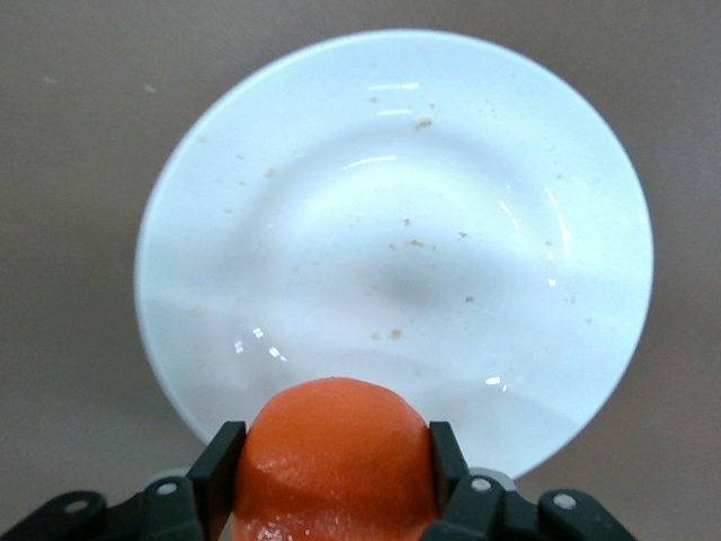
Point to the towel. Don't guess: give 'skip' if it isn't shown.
skip
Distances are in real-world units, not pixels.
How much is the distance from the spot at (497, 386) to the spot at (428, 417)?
3.8 cm
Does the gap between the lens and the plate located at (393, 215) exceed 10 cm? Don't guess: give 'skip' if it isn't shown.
yes
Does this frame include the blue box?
no
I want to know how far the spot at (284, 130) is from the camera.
17.6 cm
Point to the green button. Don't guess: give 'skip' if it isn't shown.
skip
